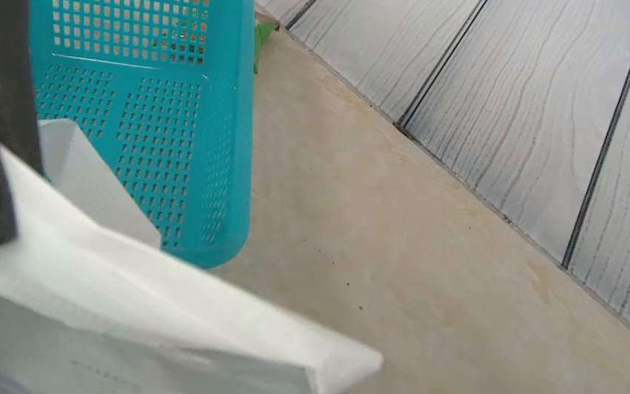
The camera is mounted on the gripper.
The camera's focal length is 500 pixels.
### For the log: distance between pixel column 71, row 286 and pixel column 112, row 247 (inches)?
roughly 0.4 in

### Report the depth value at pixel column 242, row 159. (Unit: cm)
roughly 36.3 cm

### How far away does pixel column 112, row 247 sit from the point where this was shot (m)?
roughly 0.090 m

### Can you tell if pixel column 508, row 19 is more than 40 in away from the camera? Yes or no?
no

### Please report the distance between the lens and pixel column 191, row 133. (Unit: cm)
roughly 51.0 cm

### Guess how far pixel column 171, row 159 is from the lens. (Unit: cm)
roughly 48.2 cm

